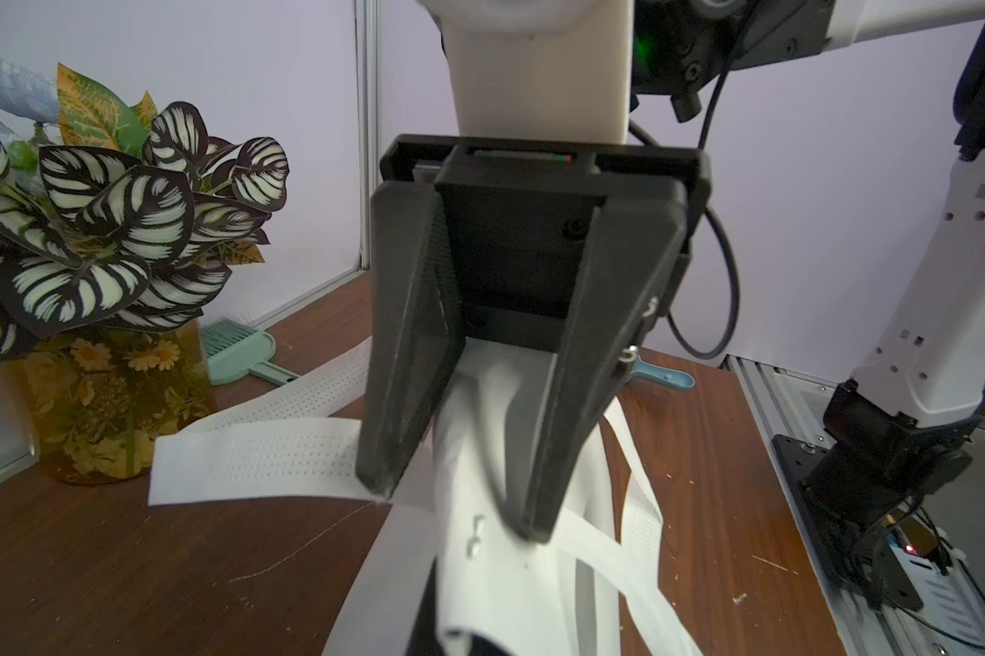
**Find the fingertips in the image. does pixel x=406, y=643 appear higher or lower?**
Lower

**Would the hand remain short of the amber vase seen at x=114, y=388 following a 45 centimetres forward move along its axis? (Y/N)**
N

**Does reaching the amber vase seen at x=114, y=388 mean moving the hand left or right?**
Left

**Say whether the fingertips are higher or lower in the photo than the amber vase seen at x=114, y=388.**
Lower

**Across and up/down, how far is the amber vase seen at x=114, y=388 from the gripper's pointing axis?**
Left by 28.6 centimetres and down by 8.1 centimetres

